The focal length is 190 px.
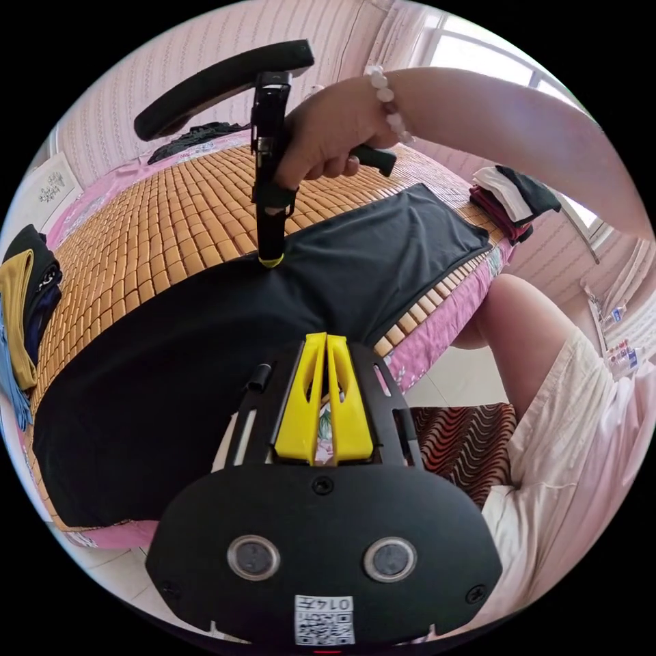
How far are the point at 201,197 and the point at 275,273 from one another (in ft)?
1.10

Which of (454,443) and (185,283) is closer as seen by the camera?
(185,283)

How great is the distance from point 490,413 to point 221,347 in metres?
0.45

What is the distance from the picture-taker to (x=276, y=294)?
0.22 m

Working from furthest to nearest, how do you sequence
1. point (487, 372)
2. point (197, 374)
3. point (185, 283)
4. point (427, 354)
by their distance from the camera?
point (487, 372), point (427, 354), point (185, 283), point (197, 374)

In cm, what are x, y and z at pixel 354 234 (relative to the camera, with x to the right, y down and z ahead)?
(4.2, -17.0, 30.0)

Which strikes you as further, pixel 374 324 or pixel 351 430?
pixel 374 324

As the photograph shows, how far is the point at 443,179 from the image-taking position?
0.70 m

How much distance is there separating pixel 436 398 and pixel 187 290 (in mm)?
1062

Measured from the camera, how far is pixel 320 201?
0.35 metres

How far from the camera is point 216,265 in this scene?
8.80 inches

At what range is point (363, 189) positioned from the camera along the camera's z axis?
16.47 inches

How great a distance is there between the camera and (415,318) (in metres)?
0.25

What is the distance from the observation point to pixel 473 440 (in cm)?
27.3

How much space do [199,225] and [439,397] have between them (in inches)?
44.59

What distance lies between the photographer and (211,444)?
5.65 inches

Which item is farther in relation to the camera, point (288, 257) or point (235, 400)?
point (288, 257)

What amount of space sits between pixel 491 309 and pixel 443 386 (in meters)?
0.66

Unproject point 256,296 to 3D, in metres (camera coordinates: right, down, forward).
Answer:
(-0.086, -0.044, 0.213)

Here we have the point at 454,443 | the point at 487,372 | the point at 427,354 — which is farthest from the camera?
the point at 487,372

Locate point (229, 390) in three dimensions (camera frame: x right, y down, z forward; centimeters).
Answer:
(-9.8, 5.4, 16.8)

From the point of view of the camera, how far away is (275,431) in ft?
0.21

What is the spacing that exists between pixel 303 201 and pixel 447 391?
1.06m
